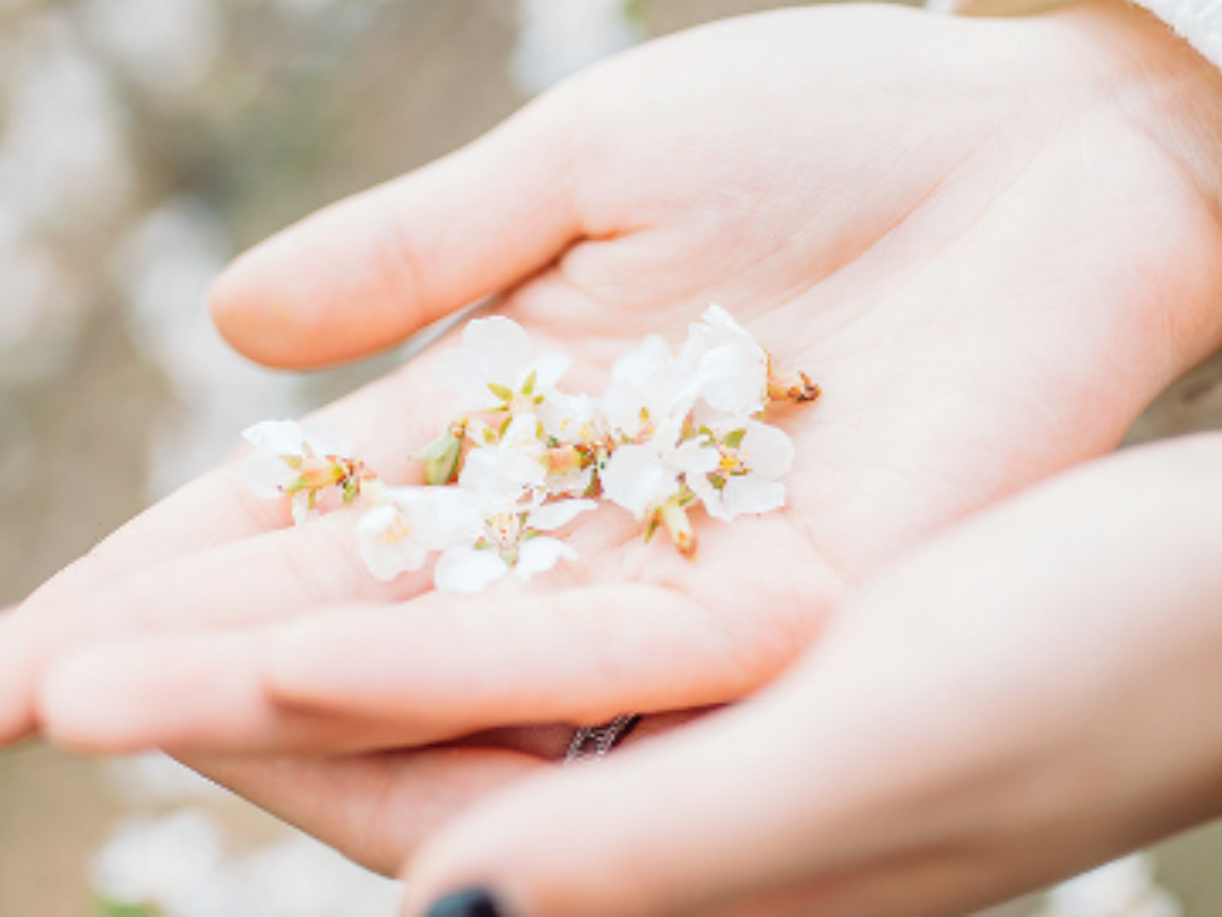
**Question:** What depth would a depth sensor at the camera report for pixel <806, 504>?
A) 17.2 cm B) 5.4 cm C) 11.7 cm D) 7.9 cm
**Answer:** A) 17.2 cm

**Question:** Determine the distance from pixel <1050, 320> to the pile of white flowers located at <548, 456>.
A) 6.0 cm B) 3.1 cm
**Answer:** A) 6.0 cm

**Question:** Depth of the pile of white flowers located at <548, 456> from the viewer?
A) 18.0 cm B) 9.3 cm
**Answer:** A) 18.0 cm

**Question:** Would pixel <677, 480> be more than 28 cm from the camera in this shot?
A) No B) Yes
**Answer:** A) No

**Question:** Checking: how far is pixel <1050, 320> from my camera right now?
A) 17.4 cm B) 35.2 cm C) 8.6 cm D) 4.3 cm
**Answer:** A) 17.4 cm

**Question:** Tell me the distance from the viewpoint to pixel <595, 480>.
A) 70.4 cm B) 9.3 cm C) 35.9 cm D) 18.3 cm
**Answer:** D) 18.3 cm

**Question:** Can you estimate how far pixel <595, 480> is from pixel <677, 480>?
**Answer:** 1.2 cm

